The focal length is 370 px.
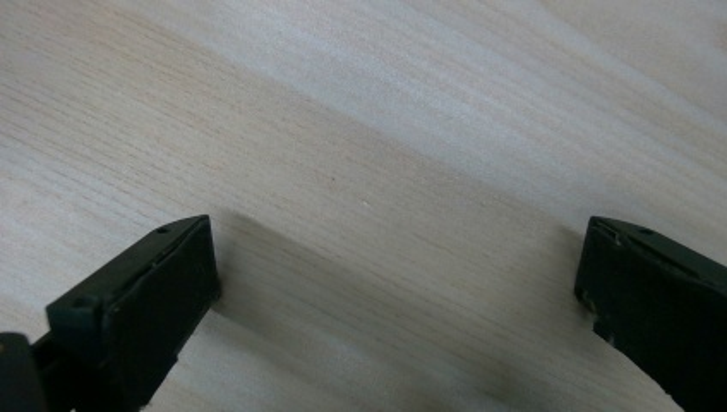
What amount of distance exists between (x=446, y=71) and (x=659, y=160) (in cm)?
6.1

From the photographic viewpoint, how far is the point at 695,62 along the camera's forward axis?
0.10 m

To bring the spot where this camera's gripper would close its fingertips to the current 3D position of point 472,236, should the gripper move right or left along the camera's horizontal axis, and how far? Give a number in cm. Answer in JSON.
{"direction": "right", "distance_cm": 1.9}

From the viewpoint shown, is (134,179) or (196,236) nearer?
(196,236)

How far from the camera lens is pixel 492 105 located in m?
0.10

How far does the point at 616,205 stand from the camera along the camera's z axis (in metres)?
0.10

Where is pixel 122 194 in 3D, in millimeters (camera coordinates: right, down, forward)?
(-63, -3, 97)

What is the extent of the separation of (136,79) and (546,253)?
0.383ft

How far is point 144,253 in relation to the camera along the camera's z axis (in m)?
0.07

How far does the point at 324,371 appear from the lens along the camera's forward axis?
0.10 metres

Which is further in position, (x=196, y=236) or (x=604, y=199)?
(x=604, y=199)

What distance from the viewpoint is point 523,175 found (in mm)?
97

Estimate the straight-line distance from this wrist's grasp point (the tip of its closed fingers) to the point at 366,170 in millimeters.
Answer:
23

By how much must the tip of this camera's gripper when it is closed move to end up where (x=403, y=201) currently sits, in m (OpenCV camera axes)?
(0.002, -0.008, -0.016)

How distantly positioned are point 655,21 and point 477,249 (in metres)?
0.08

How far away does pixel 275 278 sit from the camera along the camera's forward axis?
9.6cm

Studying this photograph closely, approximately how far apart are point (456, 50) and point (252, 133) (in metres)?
0.06

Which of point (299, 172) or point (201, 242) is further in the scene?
point (299, 172)

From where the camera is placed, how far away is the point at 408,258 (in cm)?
9.6

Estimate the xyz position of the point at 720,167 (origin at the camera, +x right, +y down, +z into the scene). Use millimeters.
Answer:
(94, -10, 97)

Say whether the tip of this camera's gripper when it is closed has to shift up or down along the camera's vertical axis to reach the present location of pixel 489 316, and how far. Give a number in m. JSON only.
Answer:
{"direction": "down", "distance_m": 0.022}

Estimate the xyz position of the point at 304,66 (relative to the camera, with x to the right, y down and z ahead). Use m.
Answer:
(-0.015, -0.037, 0.098)

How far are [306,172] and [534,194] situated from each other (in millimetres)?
60

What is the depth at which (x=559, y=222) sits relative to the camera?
0.316 ft

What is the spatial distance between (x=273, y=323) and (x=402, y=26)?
0.278 feet
